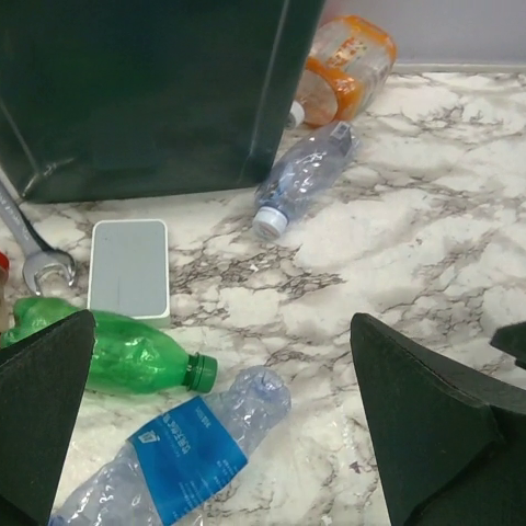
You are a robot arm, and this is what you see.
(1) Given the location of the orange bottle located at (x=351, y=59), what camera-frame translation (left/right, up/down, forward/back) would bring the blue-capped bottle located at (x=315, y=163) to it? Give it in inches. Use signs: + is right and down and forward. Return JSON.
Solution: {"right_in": 2.1, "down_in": -5.5, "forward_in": 2.4}
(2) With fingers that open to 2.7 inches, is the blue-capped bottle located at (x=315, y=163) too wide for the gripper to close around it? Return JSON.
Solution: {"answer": false}
